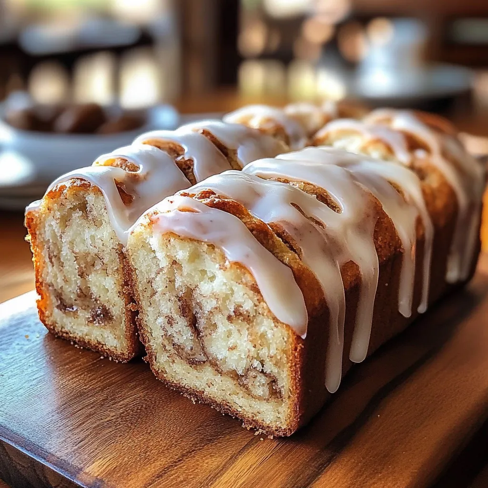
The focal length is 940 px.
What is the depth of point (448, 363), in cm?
47.3
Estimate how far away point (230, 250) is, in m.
0.399
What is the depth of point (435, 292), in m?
0.528
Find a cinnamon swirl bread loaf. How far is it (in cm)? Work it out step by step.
Position in the image: (293, 273)
Opposite edges: (144, 344), (481, 186)
Span in the image = sqrt((481 - 144)**2 + (344 - 186)**2) = 372 px
Physical span ~ 17.0 cm
Distance from the camera = focal length * physical span / span in the image = 940 * 17.0 / 372 = 43.0 cm
